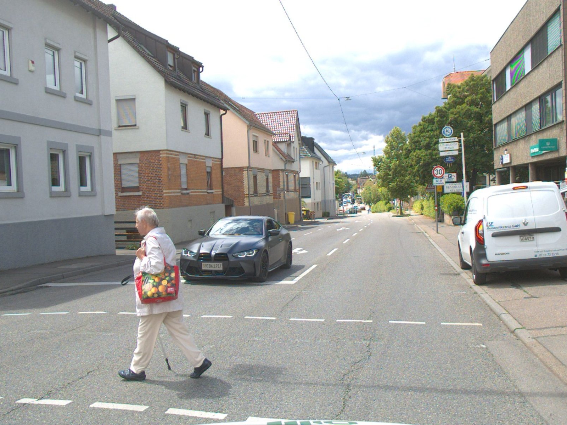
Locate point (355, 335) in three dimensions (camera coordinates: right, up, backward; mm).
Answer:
(886, -1455, -7093)

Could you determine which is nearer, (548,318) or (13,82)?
(548,318)

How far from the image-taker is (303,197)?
6356cm

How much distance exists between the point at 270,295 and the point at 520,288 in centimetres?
443

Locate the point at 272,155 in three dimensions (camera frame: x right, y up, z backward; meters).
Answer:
(-0.96, 4.78, -50.03)

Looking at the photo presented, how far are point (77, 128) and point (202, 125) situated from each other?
13.2 m

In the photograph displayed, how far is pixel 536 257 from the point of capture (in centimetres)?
1023

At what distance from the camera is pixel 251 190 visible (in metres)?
42.8

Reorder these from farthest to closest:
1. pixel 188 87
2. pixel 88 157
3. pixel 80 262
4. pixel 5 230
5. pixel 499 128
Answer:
pixel 499 128
pixel 188 87
pixel 88 157
pixel 80 262
pixel 5 230

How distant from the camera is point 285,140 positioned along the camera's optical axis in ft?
186

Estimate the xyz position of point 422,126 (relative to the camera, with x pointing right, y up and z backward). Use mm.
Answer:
(11090, 6494, -45601)

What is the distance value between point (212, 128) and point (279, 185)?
71.7ft

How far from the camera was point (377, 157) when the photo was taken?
3017 inches

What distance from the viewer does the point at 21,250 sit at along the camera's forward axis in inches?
634

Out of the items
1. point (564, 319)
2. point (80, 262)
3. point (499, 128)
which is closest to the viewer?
point (564, 319)

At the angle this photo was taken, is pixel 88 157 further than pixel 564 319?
Yes

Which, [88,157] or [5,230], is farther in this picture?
[88,157]

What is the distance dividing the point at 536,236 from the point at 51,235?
13.8 metres

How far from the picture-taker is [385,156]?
76.4m

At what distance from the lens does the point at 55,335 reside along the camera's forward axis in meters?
7.38

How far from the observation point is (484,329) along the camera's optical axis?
7.32 m

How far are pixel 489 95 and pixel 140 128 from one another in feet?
95.0

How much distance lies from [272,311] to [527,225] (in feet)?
16.0
